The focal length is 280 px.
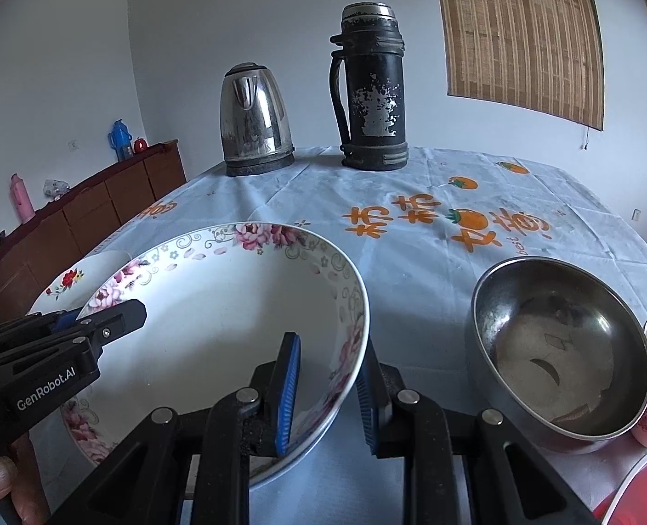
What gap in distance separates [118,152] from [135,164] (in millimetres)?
426

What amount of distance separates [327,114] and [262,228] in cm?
175.1

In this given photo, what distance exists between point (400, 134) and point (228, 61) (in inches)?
72.18

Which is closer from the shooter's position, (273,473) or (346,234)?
(273,473)

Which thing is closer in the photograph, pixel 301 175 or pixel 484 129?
pixel 301 175

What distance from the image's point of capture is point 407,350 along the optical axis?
6.98 inches

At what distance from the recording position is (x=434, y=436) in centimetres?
5.5

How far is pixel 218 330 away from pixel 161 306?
47 millimetres

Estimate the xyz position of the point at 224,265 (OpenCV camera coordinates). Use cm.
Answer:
(-6.7, 0.2, 18.3)

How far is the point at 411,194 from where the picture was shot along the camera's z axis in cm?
39.1

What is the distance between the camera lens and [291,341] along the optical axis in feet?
0.357

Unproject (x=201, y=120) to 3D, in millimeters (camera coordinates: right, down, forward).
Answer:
(-986, -1149, 1921)

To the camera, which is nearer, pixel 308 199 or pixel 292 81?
pixel 308 199

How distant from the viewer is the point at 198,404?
0.125 metres

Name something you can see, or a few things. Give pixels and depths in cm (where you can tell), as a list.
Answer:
- red container (643, 495)
- dull steel bowl (560, 352): 12.4 cm

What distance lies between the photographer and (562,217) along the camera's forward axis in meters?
0.314

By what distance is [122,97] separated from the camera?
175.1cm

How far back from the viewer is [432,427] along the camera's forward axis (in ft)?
0.194
